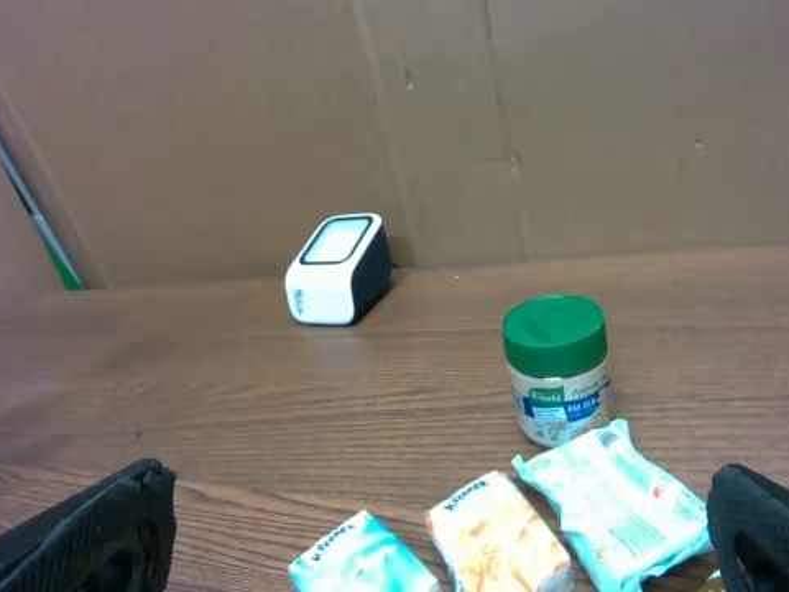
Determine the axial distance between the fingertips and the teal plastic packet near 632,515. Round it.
Measured along the approach axis, the fingertips are short of the teal plastic packet near 632,515 by 12 cm.
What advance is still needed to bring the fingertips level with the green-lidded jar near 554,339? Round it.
The forward distance from the fingertips along the gripper's axis to the green-lidded jar near 554,339 is 21 cm.
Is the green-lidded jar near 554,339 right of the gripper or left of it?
Horizontally, the green-lidded jar near 554,339 is offset from the gripper to the right.
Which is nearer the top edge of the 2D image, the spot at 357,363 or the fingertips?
The spot at 357,363 is nearer the top of the 2D image than the fingertips.
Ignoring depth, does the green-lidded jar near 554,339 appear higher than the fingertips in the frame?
Yes.
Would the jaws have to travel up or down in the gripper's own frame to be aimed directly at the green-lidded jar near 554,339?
In the gripper's frame, pointing straight at the green-lidded jar near 554,339 requires the gripper to move down.
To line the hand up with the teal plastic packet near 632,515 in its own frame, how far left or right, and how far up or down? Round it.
Aligning the claw with the teal plastic packet near 632,515 in gripper coordinates takes 9 cm right and 14 cm down.
